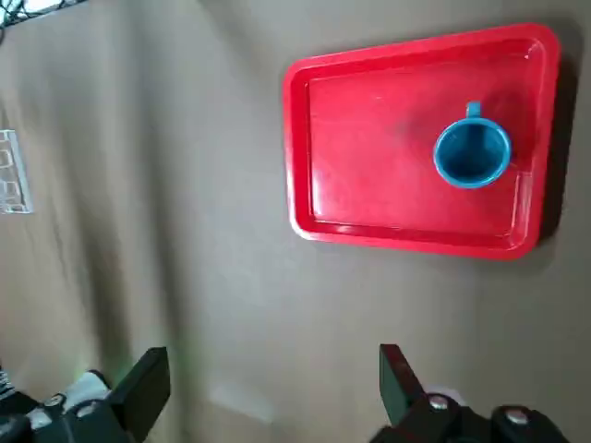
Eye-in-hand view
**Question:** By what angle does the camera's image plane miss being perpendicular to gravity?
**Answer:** roughly 32°

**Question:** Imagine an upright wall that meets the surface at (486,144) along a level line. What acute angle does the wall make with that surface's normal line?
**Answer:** roughly 3°

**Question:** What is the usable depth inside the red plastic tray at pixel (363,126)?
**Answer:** roughly 3.1 cm

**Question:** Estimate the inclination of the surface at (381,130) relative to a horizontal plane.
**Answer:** roughly 1°

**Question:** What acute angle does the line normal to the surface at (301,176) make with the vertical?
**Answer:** roughly 61°

